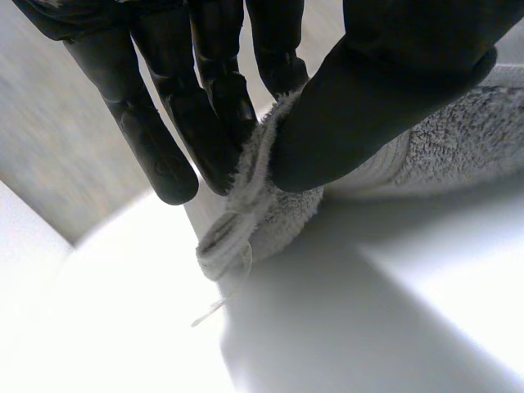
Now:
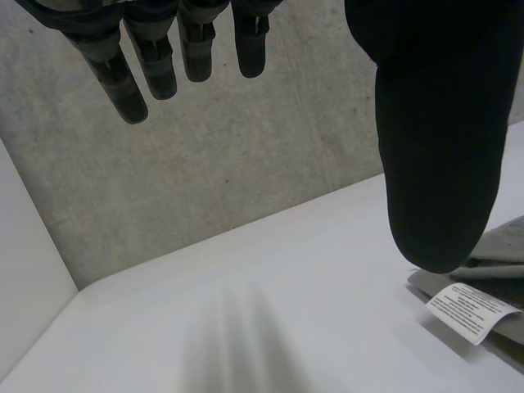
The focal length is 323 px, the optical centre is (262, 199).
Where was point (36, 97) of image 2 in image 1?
out of view
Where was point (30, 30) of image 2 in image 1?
out of view
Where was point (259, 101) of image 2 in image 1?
out of view
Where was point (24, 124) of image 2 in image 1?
out of view
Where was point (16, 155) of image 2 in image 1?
out of view
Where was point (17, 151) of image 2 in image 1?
out of view
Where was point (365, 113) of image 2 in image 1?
out of view
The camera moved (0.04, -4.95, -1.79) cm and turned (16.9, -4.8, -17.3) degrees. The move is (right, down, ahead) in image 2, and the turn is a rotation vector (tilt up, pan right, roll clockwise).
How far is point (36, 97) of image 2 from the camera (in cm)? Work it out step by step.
Match in image 1: out of view, so can't triangulate
Estimated depth ≈ 57.7 cm
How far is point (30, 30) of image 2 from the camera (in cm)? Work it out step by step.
Match in image 1: out of view, so can't triangulate
Estimated depth ≈ 56.0 cm
